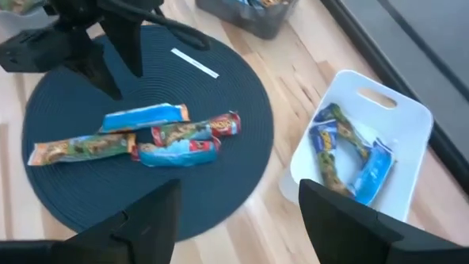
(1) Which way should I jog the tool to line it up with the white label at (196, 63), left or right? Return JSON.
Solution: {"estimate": "left"}
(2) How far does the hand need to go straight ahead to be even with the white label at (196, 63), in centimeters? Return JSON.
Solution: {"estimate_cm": 37.4}
